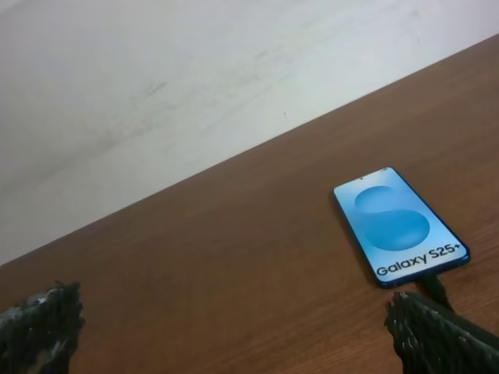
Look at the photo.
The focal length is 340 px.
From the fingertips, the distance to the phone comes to 24.8 centimetres.
